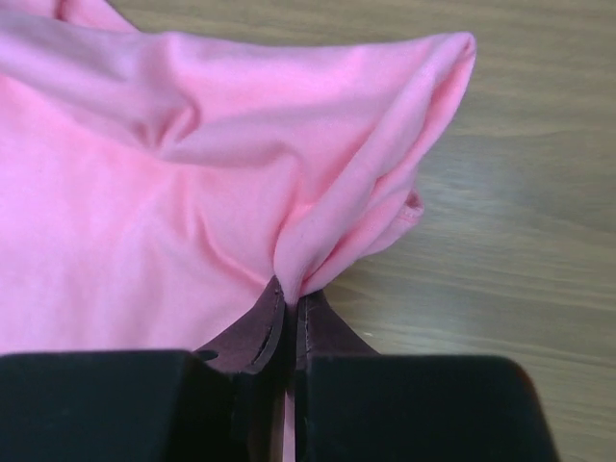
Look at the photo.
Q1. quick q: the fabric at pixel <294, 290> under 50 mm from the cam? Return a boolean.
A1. false

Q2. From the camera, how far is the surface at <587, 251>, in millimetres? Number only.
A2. 178

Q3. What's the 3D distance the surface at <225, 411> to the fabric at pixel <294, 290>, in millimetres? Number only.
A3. 76

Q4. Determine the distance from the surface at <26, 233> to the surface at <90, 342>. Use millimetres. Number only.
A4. 63

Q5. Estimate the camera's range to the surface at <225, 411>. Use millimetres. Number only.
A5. 46

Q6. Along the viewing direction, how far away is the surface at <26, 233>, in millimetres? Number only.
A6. 187

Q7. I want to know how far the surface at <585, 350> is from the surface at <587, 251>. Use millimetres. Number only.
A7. 50

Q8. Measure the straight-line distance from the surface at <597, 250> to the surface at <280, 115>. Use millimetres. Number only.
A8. 160

